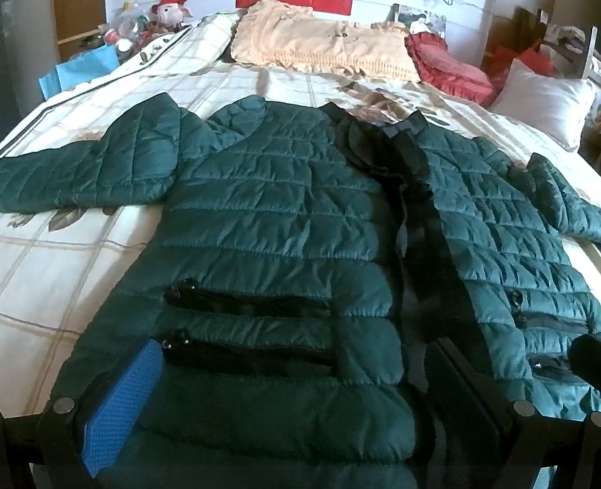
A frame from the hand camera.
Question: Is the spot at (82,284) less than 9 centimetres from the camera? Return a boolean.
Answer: False

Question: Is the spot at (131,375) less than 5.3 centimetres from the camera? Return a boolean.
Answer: False

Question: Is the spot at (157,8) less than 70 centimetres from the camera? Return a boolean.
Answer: False

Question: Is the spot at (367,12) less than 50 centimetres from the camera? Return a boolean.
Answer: False

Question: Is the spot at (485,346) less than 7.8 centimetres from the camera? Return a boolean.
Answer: False

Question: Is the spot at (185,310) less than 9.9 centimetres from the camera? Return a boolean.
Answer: False

